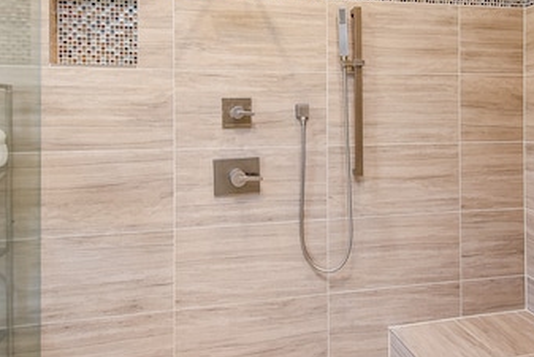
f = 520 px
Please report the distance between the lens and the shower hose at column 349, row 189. 191.8 cm
